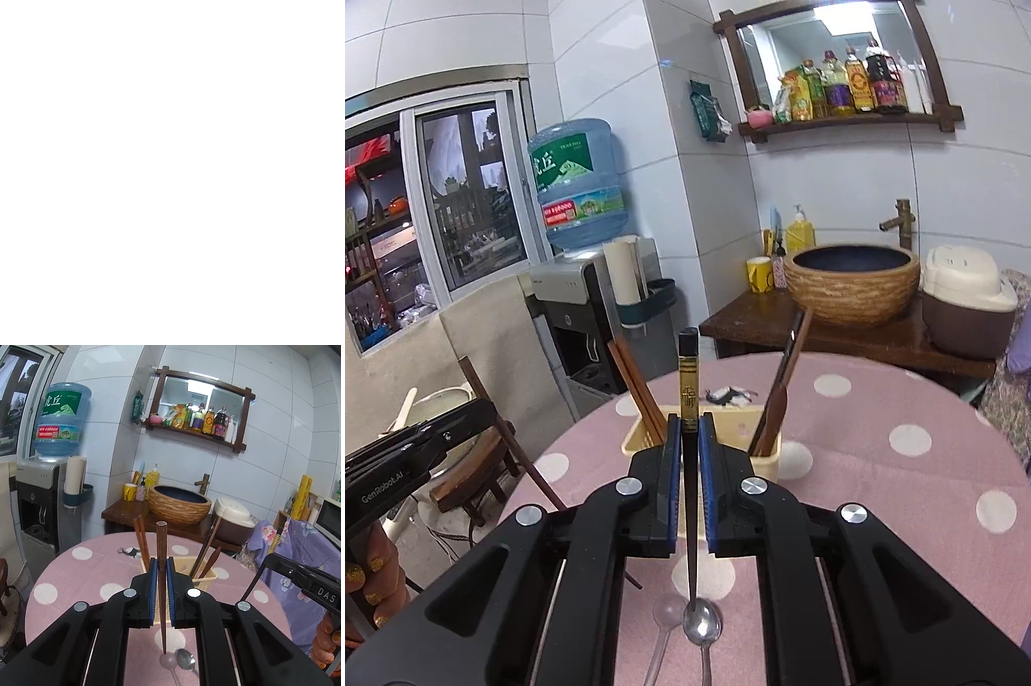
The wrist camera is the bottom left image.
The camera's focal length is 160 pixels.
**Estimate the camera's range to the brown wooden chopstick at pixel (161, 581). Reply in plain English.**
The camera sees the brown wooden chopstick at pixel (161, 581) at a depth of 12.1cm.

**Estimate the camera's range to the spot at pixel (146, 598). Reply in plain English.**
The camera sees the spot at pixel (146, 598) at a depth of 7.1cm.

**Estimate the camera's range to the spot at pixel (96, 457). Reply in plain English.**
The camera sees the spot at pixel (96, 457) at a depth of 77.0cm.

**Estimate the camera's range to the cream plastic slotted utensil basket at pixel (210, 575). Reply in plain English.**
The camera sees the cream plastic slotted utensil basket at pixel (210, 575) at a depth of 30.6cm.

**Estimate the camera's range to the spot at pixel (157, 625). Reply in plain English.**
The camera sees the spot at pixel (157, 625) at a depth of 30.1cm.

